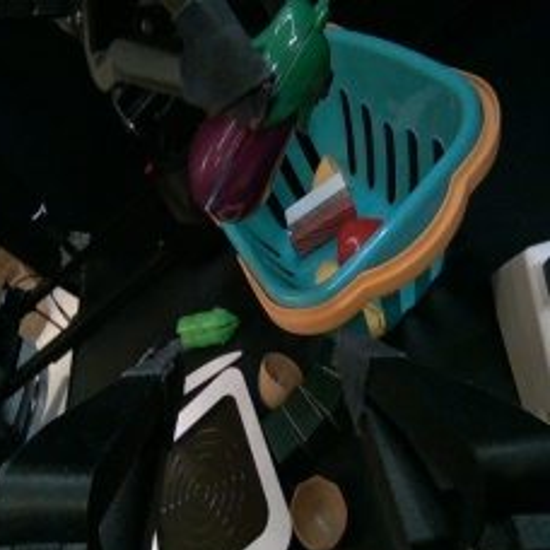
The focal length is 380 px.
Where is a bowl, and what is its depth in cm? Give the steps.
Position in the image: (319, 512)
Opposite edges: (290, 515), (346, 515)
Apparent size = 346 − 290 = 56 px
Physical size ≈ 4.9 cm
Distance = focal length × physical size / apparent size = 380 × 4.9 / 56 = 33.3 cm
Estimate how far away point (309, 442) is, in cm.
36.2
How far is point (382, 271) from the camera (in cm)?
28.5
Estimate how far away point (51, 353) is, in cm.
73.4
